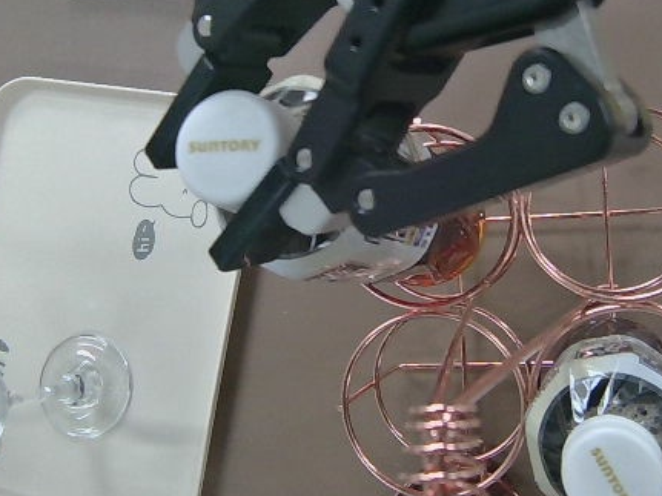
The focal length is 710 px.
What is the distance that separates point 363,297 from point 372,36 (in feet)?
1.10

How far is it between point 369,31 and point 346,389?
0.35 metres

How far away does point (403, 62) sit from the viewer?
145mm

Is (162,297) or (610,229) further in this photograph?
(162,297)

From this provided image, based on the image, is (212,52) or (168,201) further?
(168,201)

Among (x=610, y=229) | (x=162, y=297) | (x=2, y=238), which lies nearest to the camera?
(x=610, y=229)

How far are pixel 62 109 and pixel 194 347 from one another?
203 mm

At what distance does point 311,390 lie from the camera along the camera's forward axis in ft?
1.53

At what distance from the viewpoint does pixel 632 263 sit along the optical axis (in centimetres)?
42.0

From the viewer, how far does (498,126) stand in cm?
13.1

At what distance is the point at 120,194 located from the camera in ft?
1.69

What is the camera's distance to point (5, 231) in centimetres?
53.7

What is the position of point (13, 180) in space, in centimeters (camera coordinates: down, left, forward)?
(-5.0, 23.3, 53.9)

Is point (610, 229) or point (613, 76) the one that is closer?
point (613, 76)

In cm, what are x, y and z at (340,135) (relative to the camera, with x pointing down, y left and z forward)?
(-2.4, -0.2, 14.9)

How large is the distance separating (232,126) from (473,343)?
11.89 inches

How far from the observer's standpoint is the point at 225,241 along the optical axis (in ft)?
0.60

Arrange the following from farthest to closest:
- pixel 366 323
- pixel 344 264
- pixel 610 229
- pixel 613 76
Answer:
pixel 366 323
pixel 610 229
pixel 344 264
pixel 613 76

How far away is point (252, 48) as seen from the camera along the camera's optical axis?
0.584ft

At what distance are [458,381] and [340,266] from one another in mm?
254

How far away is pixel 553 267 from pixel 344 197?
0.969 feet

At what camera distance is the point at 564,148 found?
0.407 feet

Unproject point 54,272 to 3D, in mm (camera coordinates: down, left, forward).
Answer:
(17, 196, 524)
